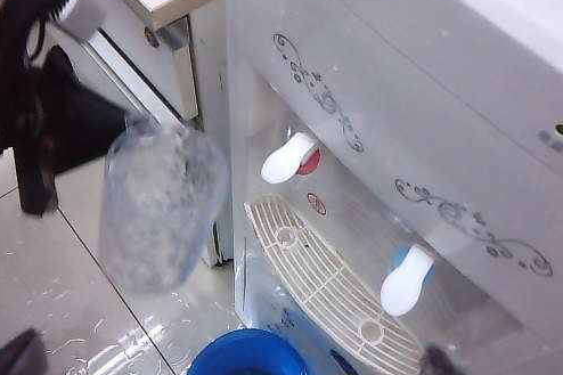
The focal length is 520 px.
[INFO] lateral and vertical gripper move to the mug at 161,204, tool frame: 0.065 m to the left, 0.111 m down
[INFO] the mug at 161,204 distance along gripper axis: 0.183 m
